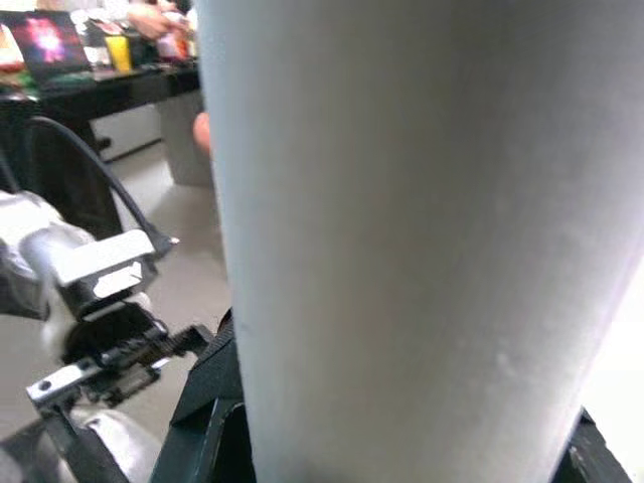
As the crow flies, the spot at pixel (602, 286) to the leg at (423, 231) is 2.4 cm.
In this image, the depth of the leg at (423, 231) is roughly 4.7 cm.
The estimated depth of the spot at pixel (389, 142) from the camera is 4.4 cm.
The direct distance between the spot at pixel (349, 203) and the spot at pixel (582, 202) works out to 2.6 cm.
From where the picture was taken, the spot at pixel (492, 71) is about 4.2 cm away.
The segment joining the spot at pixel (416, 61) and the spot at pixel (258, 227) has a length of 2.7 cm.
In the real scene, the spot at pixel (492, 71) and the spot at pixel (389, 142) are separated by 1.2 cm, point to point.
